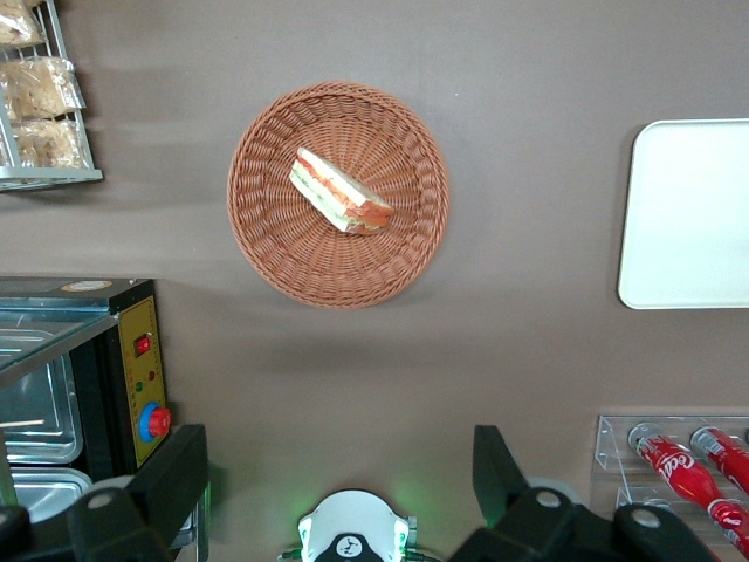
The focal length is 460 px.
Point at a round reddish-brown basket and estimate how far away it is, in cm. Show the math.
Pixel: (273, 252)
Opposite edges: (338, 82), (338, 308)
Span in the image = 308 - 82 = 226 px
True span: about 29.2 cm
Distance from the camera = focal length * true span / span in the image = 460 * 29.2 / 226 = 59.4 cm
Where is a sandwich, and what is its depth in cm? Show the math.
Pixel: (341, 192)
Opposite edges: (323, 215), (349, 177)
Span in the image = sqrt((349 - 323)^2 + (215 - 177)^2) = 46 px
True span: about 5.5 cm
Distance from the camera = focal length * true span / span in the image = 460 * 5.5 / 46 = 55.0 cm
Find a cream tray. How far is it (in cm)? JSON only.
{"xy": [689, 217], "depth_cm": 64.2}
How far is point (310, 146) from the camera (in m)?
0.62
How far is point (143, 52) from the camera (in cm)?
60.8
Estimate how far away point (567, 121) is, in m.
0.62
